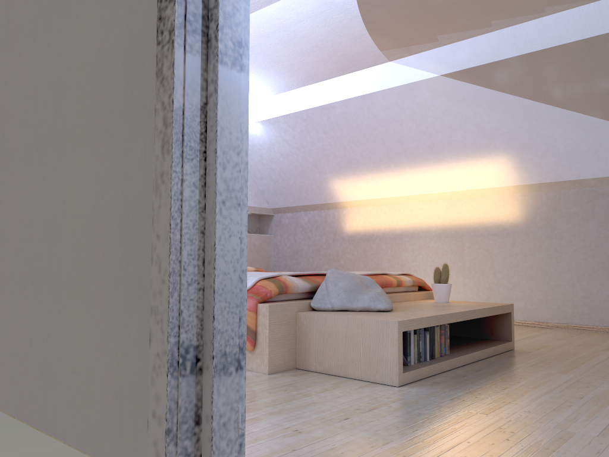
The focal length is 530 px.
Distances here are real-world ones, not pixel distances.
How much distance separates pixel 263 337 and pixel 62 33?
1.67 m

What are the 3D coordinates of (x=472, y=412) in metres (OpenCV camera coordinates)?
(0.65, 0.71, 2.04)

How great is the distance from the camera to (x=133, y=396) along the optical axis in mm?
1456

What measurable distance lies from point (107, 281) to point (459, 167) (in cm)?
418

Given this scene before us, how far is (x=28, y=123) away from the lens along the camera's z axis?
2.05 metres

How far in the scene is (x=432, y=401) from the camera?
2193 millimetres

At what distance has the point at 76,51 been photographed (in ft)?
5.91

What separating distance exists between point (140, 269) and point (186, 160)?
1.58 ft

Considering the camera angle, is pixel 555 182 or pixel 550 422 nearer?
pixel 550 422

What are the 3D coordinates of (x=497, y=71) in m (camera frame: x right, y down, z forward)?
(1.57, -1.28, 4.30)

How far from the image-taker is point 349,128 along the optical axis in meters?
5.48

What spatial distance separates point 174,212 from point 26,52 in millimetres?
1468

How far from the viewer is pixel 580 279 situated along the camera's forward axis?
4594 millimetres

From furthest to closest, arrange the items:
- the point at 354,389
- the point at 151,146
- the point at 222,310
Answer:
the point at 354,389
the point at 151,146
the point at 222,310

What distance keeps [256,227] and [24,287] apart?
5301mm

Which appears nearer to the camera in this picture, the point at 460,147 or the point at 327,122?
the point at 460,147

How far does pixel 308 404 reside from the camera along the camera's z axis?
7.05 feet

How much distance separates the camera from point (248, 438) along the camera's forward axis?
172 cm

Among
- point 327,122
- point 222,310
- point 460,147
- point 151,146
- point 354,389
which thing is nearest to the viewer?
point 222,310

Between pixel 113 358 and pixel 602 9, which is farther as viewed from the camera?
pixel 602 9

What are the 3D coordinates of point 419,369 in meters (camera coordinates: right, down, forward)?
(0.57, 0.70, 2.60)

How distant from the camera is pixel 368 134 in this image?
5402 mm

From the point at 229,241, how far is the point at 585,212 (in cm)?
433
